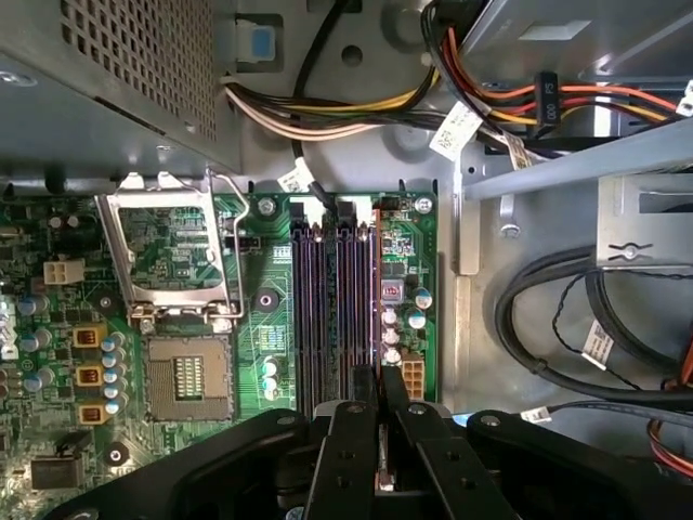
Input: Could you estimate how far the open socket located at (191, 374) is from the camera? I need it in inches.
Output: I'd estimate 7.9 in.
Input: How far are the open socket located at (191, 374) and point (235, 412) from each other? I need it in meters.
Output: ~0.028 m
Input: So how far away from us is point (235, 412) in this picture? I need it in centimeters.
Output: Estimated at 20.5 cm.
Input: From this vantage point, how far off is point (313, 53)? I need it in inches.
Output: Its depth is about 7.8 in.
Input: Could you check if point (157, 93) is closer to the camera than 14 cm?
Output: Yep
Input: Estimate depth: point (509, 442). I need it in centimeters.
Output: Approximately 10.2 cm.
